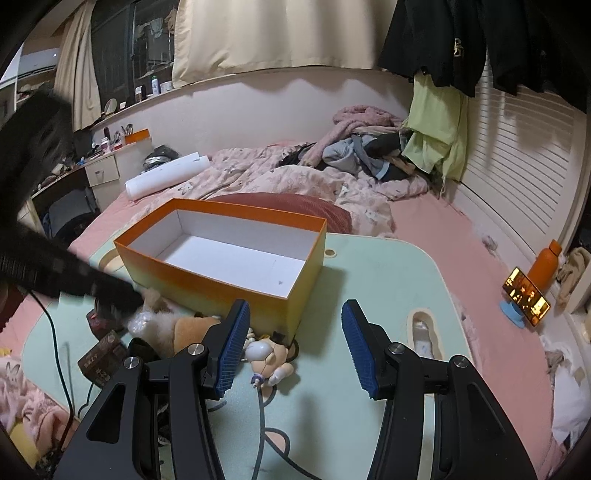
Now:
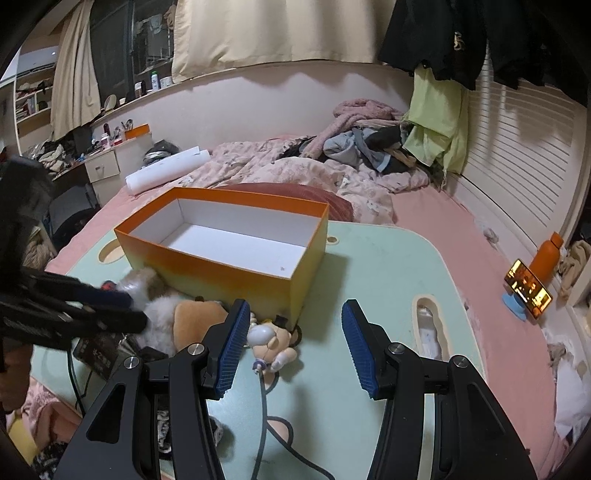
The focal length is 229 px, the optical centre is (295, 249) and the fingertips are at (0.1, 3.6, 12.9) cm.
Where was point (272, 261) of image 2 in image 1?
[271, 276]
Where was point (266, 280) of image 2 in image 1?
[264, 299]
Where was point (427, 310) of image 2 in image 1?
[423, 323]
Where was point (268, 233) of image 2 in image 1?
[267, 246]
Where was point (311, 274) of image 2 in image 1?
[308, 288]
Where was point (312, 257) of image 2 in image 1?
[310, 271]
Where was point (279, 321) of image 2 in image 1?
[276, 337]
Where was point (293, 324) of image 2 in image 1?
[290, 338]
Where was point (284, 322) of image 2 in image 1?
[281, 339]
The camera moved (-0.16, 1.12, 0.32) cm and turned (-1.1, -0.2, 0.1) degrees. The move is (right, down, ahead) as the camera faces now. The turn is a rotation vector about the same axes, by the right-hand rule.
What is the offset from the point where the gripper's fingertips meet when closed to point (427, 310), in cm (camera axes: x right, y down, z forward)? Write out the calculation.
Match in image 1: (423, 323)
Lens distortion: too large to triangulate
Depth by eye ≈ 21.5 cm
Right of the camera ≈ 14.5 cm
Down from the camera ≈ 6.7 cm
Offset = (right, down, depth) − fingertips = (14.5, 6.7, 21.5) − (0.1, 3.6, 12.9) = (14.4, 3.1, 8.6) cm
Would closing now pinch that exact spot? no
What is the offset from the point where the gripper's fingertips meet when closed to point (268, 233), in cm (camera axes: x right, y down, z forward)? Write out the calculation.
Match in image 1: (267, 246)
Lens distortion: small
Corrected for the turn = (267, 246) rotated by (1.1, 0.2, -0.1) degrees = (268, 242)
Shift in y = 242 − 233 = 9 px, too small to triangulate
Depth by eye ≈ 31.4 cm
Right of the camera = (x − centre x) × depth / focal length = (268 − 295) × 31.4 / 229 = -3.7 cm
Down from the camera = (y − centre y) × depth / focal length = (233 − 249) × 31.4 / 229 = -2.2 cm
Offset = (right, down, depth) − fingertips = (-3.7, -2.2, 31.4) − (0.1, 3.6, 12.9) = (-3.8, -5.8, 18.5) cm
Would closing now pinch that exact spot? no
